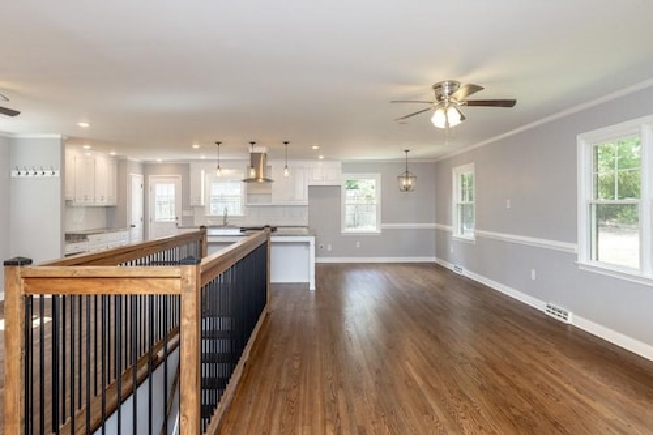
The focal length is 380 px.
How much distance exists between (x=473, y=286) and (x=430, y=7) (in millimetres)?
5361

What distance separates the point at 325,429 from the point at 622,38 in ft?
10.4

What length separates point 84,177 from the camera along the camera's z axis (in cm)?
701

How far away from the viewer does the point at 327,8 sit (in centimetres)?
209

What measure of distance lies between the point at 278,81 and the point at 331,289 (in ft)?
12.7

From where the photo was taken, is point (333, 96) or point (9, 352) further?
point (333, 96)

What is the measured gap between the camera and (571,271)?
4.52 m

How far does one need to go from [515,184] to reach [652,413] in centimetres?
364

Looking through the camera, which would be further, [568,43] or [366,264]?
[366,264]

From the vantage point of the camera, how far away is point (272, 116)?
462 cm

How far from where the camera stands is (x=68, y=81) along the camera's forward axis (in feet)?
10.7

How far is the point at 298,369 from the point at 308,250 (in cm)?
346

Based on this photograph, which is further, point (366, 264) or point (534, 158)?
point (366, 264)

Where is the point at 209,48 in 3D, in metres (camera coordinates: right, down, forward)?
(-0.81, -1.17, 2.61)

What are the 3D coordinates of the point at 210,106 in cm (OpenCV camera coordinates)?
(-126, -122, 414)

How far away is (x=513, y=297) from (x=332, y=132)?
11.9ft

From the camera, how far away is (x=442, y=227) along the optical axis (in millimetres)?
8793

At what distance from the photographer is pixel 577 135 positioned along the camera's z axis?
4.37 metres

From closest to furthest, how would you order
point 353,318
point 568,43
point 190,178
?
point 568,43
point 353,318
point 190,178

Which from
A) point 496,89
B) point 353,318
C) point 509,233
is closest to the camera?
point 496,89

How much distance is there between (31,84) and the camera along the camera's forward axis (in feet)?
11.0

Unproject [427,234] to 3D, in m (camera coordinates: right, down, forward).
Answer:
(2.43, 0.39, 9.25)

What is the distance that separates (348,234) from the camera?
919cm
